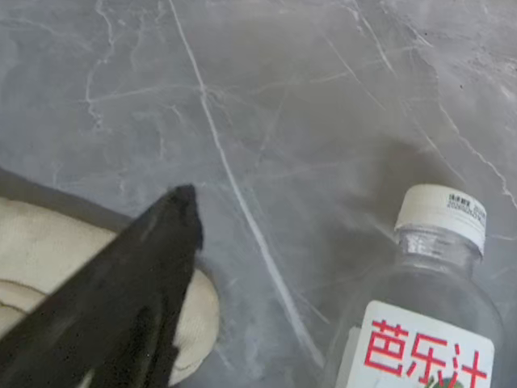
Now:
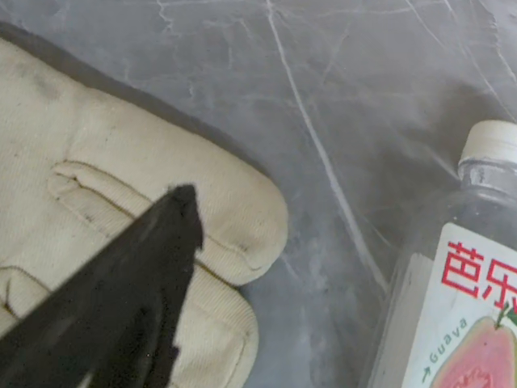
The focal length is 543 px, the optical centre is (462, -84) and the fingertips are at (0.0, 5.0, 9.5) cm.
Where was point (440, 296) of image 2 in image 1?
[364, 379]
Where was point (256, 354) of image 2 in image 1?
out of view
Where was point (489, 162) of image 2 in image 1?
[420, 228]
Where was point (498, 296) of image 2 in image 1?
[422, 371]
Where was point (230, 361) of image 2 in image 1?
out of view
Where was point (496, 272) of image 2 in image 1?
[421, 347]
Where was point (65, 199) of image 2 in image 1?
out of view
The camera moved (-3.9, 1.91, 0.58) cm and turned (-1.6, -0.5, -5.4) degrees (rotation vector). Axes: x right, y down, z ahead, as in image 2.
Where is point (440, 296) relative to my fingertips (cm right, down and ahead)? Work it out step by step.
Match in image 1: (364, 379)
Lens distortion: small
Corrected for the turn = (364, 379) rotated by (1.6, 0.5, 5.4) degrees = (330, 342)
Disparity in x = 330 - 440 = -110 px
Pixels from centre = 330 - 462 = -132 px
Depth = (focal length · move right - pixels from centre · move ahead) / disparity = (543 · (-3.9) - (-132) · 0.58) / (-110) = (-2117.7 - (-76.56)) / (-110) = -2041.14 / (-110) = 18.6 cm
Right of the camera ≈ -0.7 cm
Down from the camera ≈ 12.2 cm
From the fingertips = (right, down, depth) - fingertips = (-0.7, 12.2, 18.6) - (0.0, 5.0, 9.5) = (-0.7, 7.2, 9.1) cm
Between the fingers? no
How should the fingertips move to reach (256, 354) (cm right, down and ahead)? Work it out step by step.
Match in image 1: out of view, so can't triangulate
Depth by eye ≈ 19.0 cm
Right of the camera ≈ -7.2 cm
Down from the camera ≈ 14.4 cm
From the fingertips = (right, down, depth) - fingertips = (-7.2, 14.4, 19.0) - (0.0, 5.0, 9.5) = (-7.2, 9.4, 9.5) cm
Between the fingers? no
